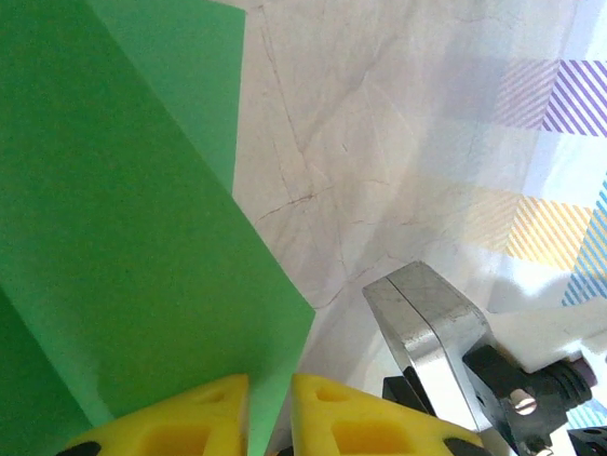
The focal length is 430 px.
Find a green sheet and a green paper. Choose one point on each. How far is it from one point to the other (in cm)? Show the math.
Green sheet: at (129, 262), depth ≈ 6.7 cm
Green paper: at (181, 40), depth ≈ 7.5 cm
Offset across the image ≈ 4.0 cm
Depth offset = 7.5 − 6.7 = 0.8 cm
Straight-line distance = √(offset across the image² + depth offset²) = √(4.0² + 0.8²) = 4.1 cm
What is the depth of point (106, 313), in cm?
6.7
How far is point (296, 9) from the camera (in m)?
0.107
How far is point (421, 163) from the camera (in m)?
0.210
